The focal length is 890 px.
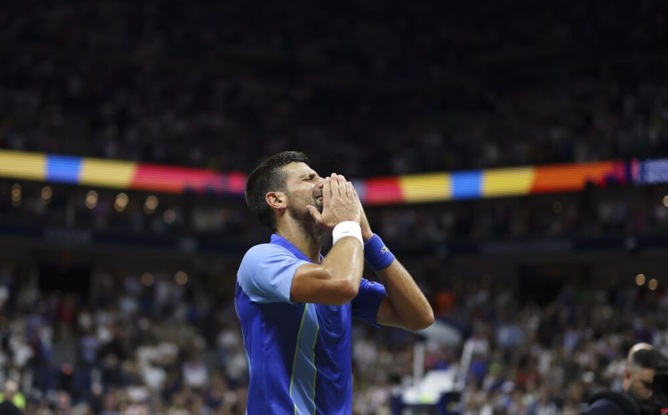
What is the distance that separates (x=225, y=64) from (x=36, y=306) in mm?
15701

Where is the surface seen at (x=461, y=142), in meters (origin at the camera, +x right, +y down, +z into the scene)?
(4.74, -2.40, 33.06)

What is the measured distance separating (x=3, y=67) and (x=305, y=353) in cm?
3117

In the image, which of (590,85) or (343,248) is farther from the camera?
(590,85)

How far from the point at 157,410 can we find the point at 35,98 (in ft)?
51.6

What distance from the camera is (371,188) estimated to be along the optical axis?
33500 millimetres

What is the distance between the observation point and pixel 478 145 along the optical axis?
32.1 m

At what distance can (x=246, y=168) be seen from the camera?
32.5m

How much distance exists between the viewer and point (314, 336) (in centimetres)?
369

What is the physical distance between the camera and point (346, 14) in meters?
40.3

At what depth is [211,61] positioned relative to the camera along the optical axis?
124ft

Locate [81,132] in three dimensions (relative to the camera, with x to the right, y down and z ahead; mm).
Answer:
(-9196, -2728, 32562)

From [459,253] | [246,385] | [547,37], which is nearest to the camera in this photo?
[246,385]

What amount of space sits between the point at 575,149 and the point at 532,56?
8.03 meters

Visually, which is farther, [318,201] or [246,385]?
[246,385]

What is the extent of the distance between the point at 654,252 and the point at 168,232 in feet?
52.3

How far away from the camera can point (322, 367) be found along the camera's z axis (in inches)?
146

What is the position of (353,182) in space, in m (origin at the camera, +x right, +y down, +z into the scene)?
(0.71, -0.92, 32.22)

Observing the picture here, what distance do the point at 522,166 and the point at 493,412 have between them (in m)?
14.1

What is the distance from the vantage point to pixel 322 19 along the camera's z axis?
1574 inches

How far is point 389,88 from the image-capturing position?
38219 millimetres

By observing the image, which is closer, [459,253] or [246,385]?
[246,385]

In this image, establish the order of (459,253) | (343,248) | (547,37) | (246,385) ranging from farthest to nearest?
(547,37) → (459,253) → (246,385) → (343,248)
